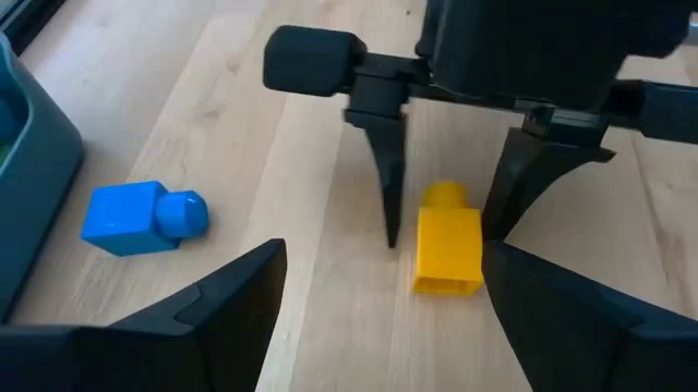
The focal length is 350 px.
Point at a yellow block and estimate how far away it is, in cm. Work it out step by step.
Pixel: (449, 232)
Edges: (447, 293), (452, 182)
Span in pixels = √((452 − 447)² + (293 − 182)²) = 111 px
Actual span ≈ 5.9 cm
Depth = focal length × actual span / span in pixels = 350 × 5.9 / 111 = 18.6 cm
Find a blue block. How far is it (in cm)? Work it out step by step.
Pixel: (142, 218)
Edges: (140, 183), (148, 251)
Span in pixels = √((148 − 140)² + (251 − 183)²) = 68 px
Actual span ≈ 4.0 cm
Depth = focal length × actual span / span in pixels = 350 × 4.0 / 68 = 20.6 cm
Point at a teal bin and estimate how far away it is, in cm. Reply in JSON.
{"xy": [41, 150], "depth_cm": 20.8}
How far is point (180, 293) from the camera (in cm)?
7.1
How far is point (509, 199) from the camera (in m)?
0.166
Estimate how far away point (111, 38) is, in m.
0.314
